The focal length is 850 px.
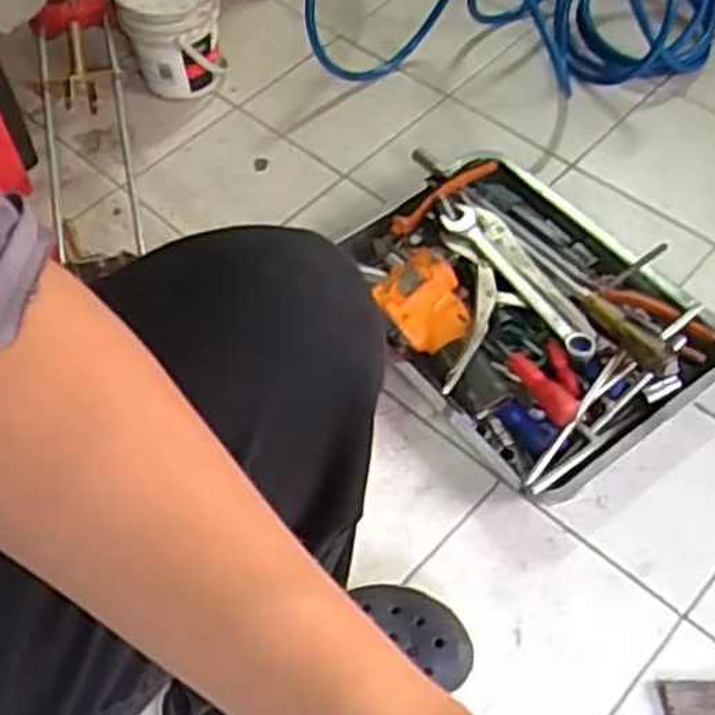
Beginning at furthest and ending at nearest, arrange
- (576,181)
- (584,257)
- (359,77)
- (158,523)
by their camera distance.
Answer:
1. (359,77)
2. (576,181)
3. (584,257)
4. (158,523)

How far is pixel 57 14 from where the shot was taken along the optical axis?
3.428ft

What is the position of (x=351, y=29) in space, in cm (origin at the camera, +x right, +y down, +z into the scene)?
(-0.9, -46.8, 122.3)

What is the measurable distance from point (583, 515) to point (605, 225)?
381 millimetres

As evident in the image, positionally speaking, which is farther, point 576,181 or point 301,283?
point 576,181

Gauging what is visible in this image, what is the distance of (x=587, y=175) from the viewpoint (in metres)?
1.064

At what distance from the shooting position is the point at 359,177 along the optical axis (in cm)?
107.6

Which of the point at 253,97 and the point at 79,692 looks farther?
the point at 253,97

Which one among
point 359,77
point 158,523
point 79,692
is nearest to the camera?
point 158,523

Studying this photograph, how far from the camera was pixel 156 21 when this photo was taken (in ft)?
3.379

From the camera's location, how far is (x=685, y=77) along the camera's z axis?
1161mm

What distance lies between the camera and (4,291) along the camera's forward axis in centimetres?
25.9

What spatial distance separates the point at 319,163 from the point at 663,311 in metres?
0.450

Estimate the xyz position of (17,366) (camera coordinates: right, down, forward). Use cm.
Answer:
(-10.2, 0.3, 25.2)

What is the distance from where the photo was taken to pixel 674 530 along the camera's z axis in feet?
2.619

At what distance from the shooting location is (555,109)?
3.675 ft

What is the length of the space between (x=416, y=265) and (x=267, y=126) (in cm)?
37.8

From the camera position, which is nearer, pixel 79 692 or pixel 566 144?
pixel 79 692

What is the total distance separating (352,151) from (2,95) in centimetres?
42.1

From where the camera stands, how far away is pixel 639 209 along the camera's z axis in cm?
103.6

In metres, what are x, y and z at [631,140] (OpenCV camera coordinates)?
(0.353, -0.280, 1.113)

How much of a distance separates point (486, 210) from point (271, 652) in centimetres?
76.1

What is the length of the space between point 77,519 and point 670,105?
1.093 m
